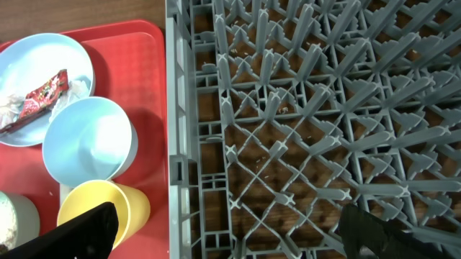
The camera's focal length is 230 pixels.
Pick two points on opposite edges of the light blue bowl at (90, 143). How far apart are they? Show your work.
True size: about 11.9 cm
Edges: (42, 151), (134, 130)
Size in pixels = sqrt((134 - 42)^2 + (151 - 130)^2) = 94 px
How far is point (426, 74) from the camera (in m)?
0.32
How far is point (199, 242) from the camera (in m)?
0.29
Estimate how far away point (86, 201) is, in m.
0.27
